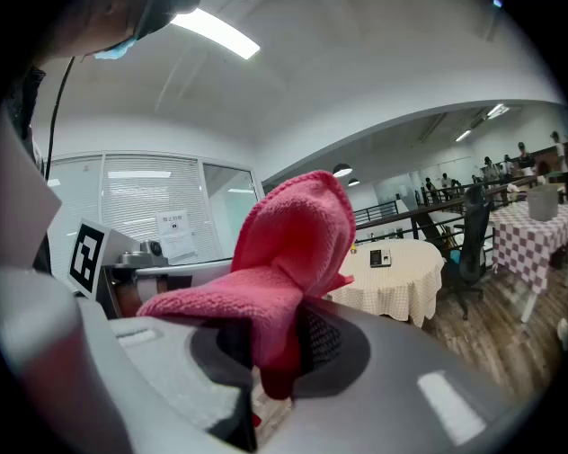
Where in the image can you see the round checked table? 391,285
